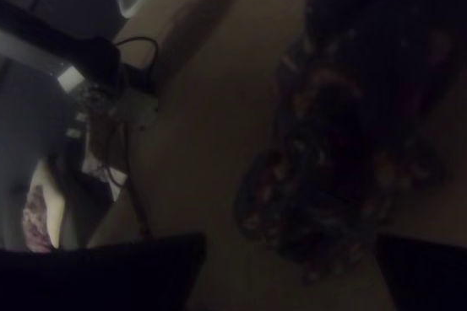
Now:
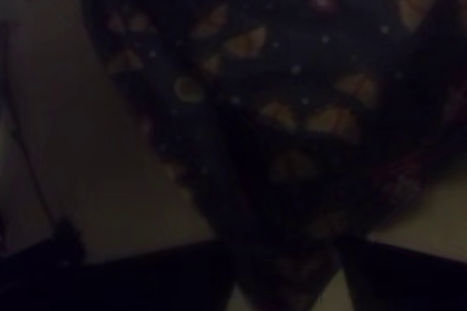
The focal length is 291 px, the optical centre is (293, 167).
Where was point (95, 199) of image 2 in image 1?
[252, 303]
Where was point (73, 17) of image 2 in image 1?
[229, 153]
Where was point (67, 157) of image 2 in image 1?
[221, 267]
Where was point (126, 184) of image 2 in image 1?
[292, 296]
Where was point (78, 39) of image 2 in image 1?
[239, 176]
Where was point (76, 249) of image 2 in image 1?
out of view
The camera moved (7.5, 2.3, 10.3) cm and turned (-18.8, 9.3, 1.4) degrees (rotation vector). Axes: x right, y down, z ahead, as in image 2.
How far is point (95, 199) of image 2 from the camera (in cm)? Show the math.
Match in image 1: (252, 303)
Lens distortion: too large to triangulate
Depth ≈ 19.7 cm
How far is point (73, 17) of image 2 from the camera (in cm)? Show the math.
Match in image 1: (229, 153)
Lens distortion: too large to triangulate
Depth ≈ 17.6 cm
